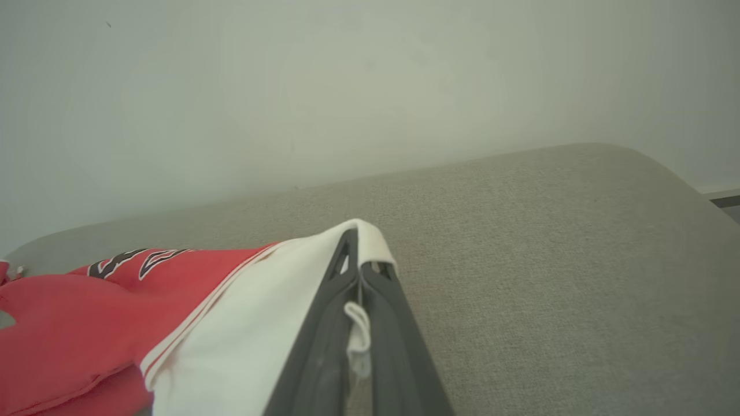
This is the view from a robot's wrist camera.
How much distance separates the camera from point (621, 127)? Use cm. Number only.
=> 47.6
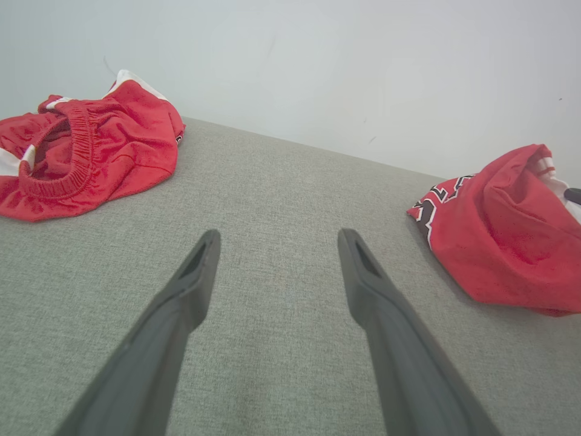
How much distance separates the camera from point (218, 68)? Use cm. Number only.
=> 61.2
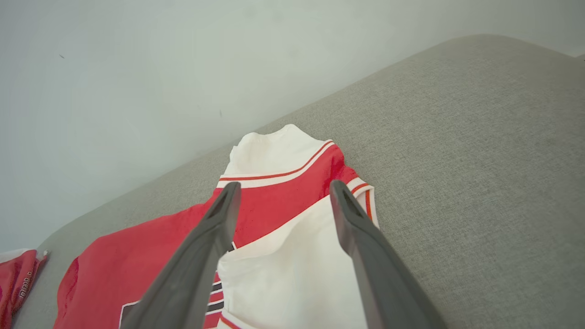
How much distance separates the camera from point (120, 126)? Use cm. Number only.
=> 51.3
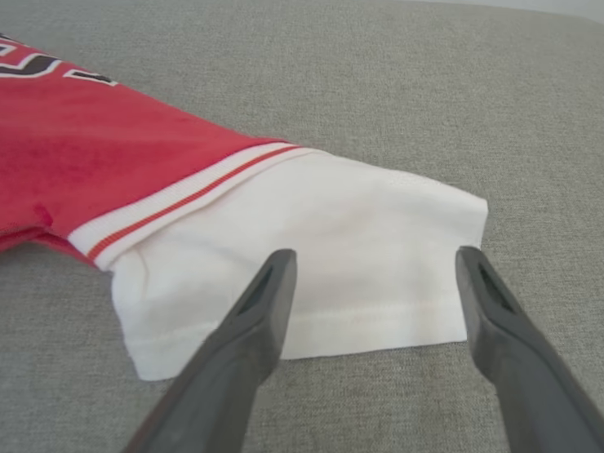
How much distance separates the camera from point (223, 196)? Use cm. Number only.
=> 15.5
